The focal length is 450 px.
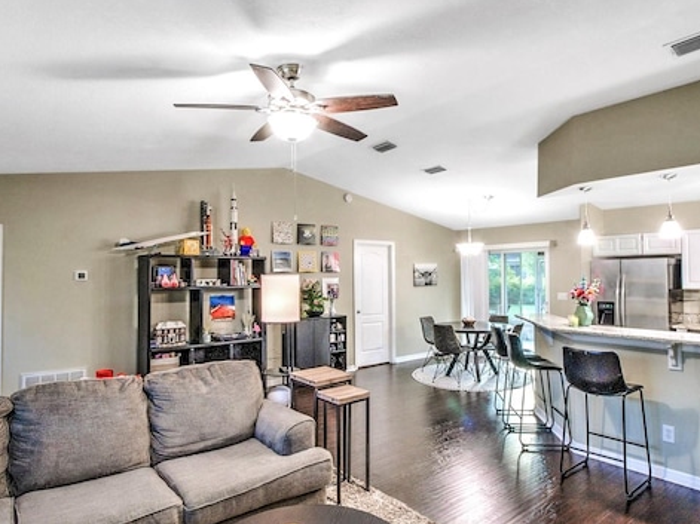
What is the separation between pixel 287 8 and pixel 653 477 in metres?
3.89

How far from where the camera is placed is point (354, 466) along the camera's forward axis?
3471mm

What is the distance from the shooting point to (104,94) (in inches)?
112

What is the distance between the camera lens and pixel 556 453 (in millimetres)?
3605

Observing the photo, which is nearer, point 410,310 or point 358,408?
point 358,408

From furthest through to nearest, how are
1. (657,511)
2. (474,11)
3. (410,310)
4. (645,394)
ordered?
(410,310) > (645,394) > (657,511) > (474,11)

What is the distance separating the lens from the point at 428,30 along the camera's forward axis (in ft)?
7.84

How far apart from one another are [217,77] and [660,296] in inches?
218

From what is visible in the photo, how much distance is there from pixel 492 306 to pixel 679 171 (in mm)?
5243

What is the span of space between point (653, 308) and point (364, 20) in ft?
17.0

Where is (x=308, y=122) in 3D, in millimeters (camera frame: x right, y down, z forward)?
(-226, -784, 2532)

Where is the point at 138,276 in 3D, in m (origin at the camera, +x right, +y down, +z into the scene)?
(-2.33, 0.17, 5.12)

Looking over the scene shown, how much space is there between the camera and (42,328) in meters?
4.58

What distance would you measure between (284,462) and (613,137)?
11.3ft

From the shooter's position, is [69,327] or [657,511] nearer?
[657,511]

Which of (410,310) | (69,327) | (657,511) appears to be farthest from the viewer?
(410,310)

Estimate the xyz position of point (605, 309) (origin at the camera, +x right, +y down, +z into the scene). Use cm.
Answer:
(349, 65, 585)

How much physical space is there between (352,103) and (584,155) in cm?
231

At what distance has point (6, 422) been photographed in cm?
234

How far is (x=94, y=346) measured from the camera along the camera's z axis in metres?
4.85

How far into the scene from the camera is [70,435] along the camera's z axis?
7.80ft

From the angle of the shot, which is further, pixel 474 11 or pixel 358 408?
pixel 358 408

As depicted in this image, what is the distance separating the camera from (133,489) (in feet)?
7.24
